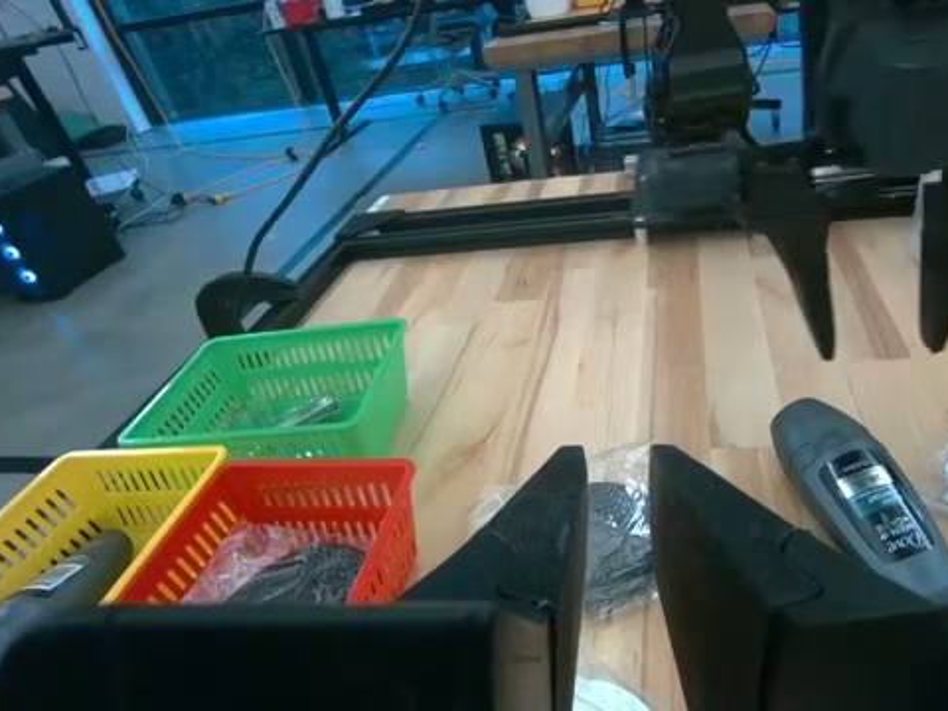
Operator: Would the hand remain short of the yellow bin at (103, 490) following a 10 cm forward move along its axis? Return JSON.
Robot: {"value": true}
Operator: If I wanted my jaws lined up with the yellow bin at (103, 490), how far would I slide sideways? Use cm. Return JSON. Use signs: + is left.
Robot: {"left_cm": 28.0}
